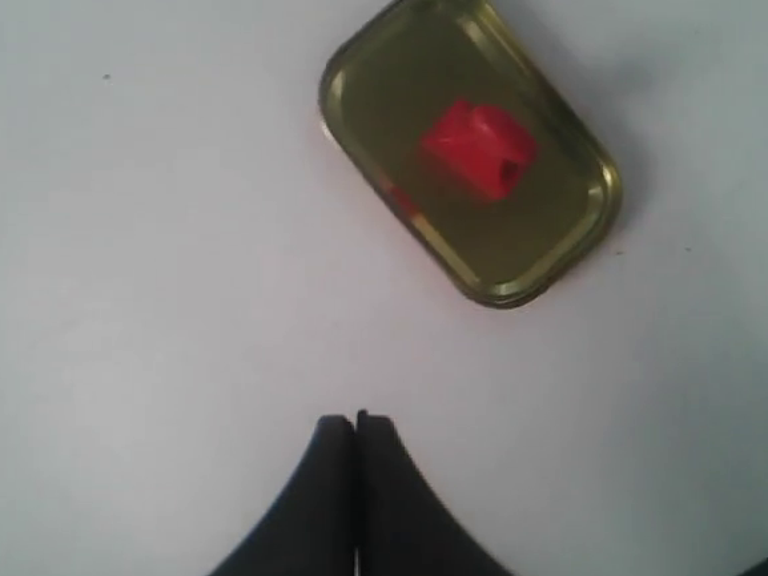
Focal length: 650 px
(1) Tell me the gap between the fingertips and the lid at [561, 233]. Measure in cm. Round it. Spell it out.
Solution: twenty centimetres
